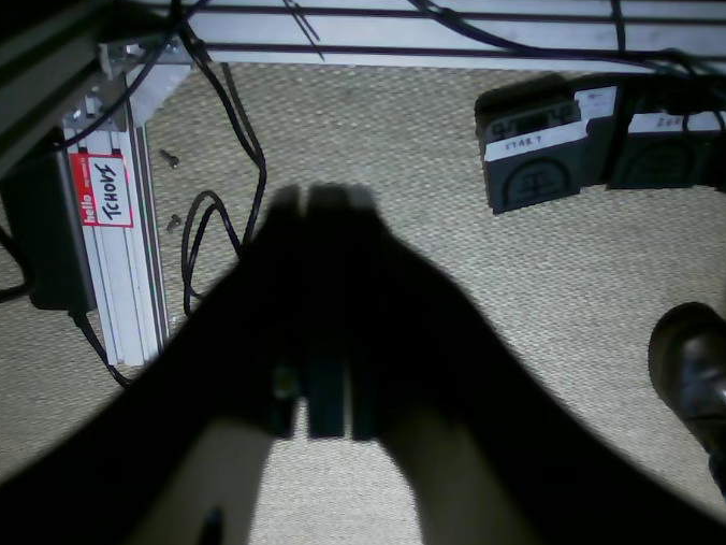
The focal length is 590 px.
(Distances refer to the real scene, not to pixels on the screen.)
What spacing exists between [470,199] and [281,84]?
0.246 m

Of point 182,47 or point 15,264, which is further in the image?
point 15,264

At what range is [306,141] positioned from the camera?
624 mm

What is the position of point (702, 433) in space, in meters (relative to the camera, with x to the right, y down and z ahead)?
(0.438, 0.208, 0.781)

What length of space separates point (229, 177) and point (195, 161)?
3.9cm

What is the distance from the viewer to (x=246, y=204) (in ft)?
2.174

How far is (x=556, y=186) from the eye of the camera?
2.095 ft

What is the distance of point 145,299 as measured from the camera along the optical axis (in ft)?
2.196

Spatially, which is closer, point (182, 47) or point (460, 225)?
point (182, 47)

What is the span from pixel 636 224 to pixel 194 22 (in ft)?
1.768

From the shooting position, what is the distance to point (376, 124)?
24.34 inches

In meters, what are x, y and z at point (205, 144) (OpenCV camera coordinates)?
(-0.169, -0.137, 0.621)

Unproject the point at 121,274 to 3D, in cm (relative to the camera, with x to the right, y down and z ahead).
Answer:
(-27.0, 0.2, 64.7)

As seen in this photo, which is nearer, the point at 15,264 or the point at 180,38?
the point at 180,38

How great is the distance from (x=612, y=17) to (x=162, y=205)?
487mm

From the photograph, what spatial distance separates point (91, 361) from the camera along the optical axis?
2.603ft

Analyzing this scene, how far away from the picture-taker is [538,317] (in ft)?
2.560

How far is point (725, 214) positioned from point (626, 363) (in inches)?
9.56

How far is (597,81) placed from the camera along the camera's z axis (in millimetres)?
583

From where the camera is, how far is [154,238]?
0.657 metres

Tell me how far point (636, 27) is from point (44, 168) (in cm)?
56.6
